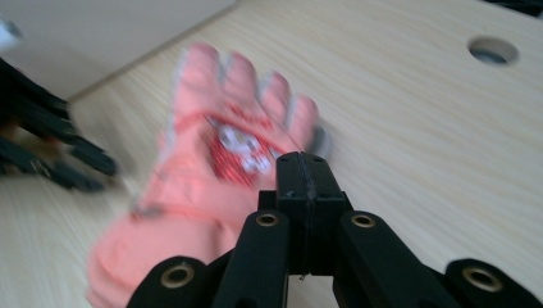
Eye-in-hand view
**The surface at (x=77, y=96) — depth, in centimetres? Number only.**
32.4

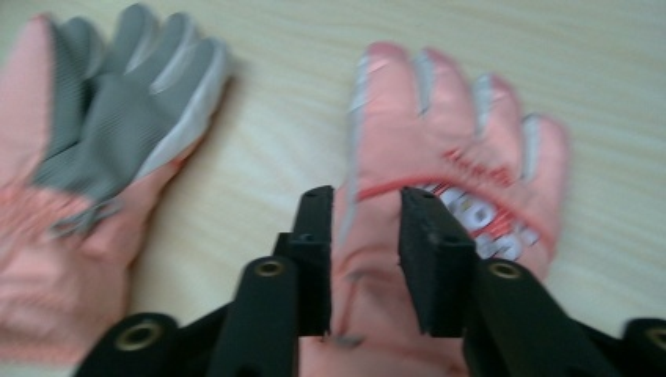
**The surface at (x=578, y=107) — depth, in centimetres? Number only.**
18.8

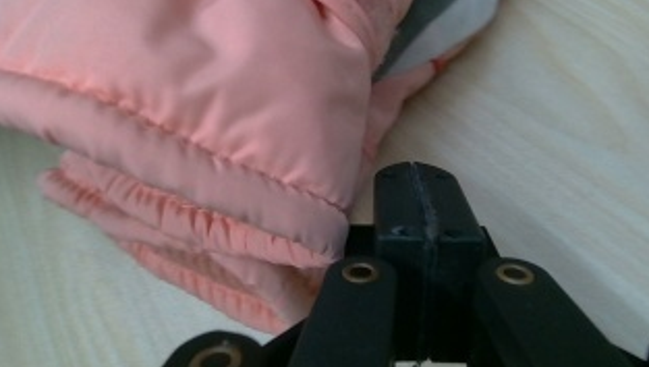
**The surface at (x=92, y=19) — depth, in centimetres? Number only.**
9.4

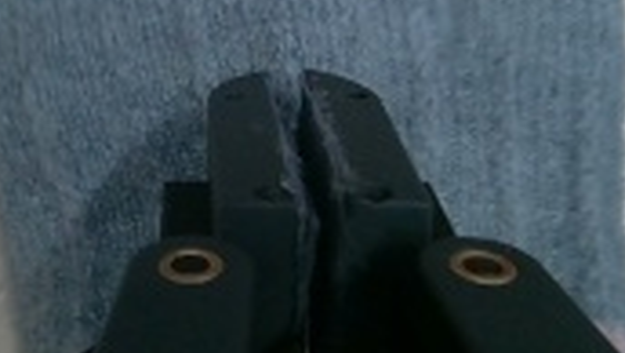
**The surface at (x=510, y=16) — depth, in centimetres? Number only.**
12.3

